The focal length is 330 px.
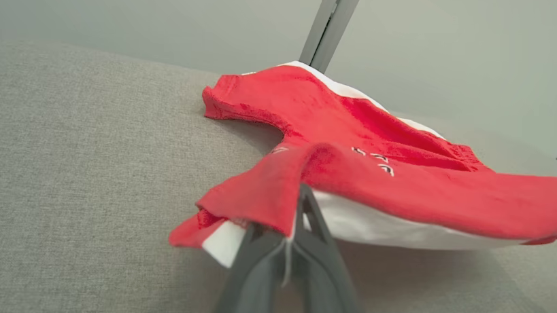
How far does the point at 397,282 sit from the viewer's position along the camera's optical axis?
25.1cm

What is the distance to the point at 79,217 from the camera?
8.10 inches

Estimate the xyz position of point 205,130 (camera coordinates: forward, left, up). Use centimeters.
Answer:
(30.7, 6.8, 2.4)

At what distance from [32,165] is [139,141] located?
0.075m

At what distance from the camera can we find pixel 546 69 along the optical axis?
90.2 centimetres

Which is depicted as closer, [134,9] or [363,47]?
[134,9]

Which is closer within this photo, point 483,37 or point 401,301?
point 401,301

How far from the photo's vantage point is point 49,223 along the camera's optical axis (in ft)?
0.645

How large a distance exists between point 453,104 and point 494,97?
0.123 m

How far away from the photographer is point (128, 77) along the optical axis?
339mm

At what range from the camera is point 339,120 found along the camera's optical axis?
14.15 inches

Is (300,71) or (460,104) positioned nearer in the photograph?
(300,71)

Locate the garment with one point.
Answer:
(387, 180)

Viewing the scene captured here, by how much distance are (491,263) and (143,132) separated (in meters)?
0.338

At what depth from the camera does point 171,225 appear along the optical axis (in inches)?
8.75

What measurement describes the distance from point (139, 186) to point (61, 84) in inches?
5.53

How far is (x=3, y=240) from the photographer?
181mm

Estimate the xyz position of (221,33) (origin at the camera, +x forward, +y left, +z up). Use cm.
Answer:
(71.6, 12.1, 26.2)
